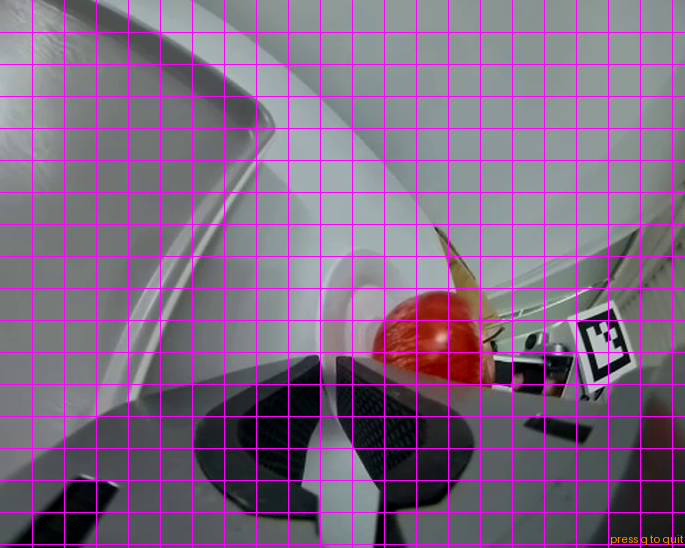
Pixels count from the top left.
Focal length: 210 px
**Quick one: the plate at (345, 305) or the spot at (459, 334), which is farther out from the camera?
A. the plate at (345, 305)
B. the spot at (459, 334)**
A. the plate at (345, 305)

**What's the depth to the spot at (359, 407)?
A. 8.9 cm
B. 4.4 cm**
A. 8.9 cm

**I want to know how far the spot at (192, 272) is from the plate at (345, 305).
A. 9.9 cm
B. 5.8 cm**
A. 9.9 cm

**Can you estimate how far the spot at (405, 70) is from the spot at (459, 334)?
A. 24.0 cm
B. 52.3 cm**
B. 52.3 cm

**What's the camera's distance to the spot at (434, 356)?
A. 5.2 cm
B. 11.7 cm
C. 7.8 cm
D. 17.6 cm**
B. 11.7 cm

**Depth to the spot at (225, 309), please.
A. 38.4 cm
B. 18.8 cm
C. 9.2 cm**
C. 9.2 cm

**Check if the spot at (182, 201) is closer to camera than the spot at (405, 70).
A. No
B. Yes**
B. Yes

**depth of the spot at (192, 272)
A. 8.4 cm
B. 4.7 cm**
A. 8.4 cm

